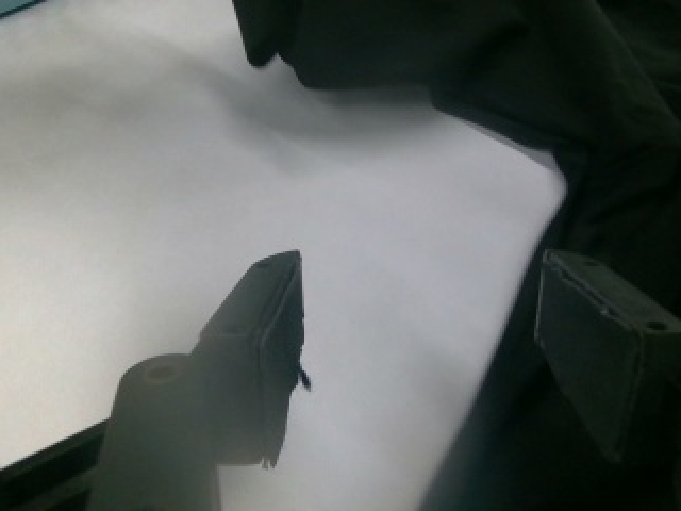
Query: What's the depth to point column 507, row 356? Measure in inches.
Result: Around 5 inches.
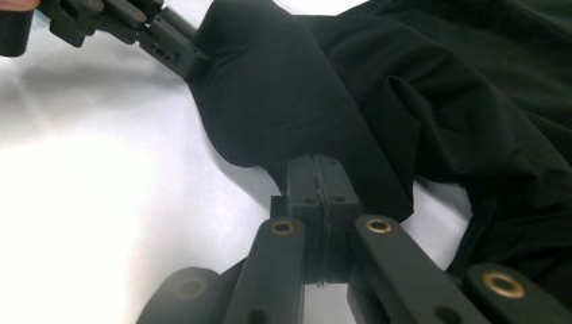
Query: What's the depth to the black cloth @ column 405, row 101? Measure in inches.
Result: Around 5 inches.
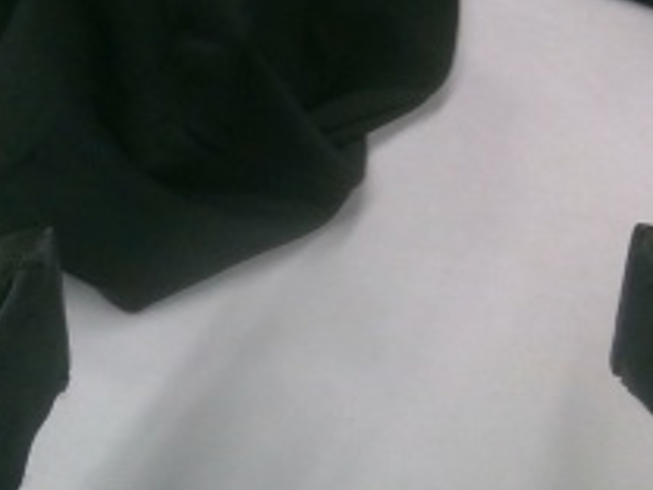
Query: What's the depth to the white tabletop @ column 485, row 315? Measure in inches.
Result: Around 7 inches.
